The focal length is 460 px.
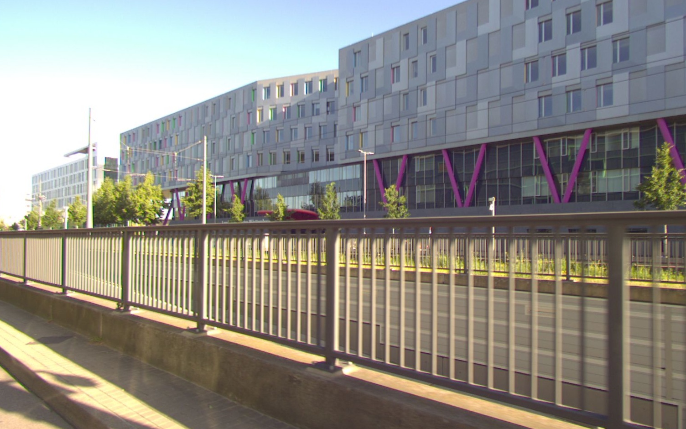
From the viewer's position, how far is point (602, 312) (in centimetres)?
877

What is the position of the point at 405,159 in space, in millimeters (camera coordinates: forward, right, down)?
(57343, 7899, -6661)

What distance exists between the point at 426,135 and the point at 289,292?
42654 mm

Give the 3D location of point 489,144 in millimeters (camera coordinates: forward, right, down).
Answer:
(49802, 16252, -7438)

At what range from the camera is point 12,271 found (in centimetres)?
960

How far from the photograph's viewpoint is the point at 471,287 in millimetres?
10834

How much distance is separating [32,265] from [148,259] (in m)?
4.87

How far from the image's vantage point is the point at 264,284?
1649cm

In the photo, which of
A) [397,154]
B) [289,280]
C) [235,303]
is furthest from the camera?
[397,154]

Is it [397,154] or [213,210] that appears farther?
[213,210]

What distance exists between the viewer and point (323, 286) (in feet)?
47.3

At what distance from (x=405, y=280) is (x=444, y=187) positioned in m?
43.4

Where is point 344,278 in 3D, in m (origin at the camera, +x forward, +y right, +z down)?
(13.78, 0.06, 1.89)

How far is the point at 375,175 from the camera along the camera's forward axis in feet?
198

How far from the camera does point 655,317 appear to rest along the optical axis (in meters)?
8.17

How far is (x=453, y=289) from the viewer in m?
11.2

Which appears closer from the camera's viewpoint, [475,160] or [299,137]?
[475,160]

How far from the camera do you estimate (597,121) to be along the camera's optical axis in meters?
41.5

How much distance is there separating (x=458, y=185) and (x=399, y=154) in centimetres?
882

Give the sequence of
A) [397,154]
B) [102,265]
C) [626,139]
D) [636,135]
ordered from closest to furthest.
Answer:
[102,265]
[636,135]
[626,139]
[397,154]

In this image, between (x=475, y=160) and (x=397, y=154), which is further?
(x=397, y=154)

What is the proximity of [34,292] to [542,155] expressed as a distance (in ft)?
150

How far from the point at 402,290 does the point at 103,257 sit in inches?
311
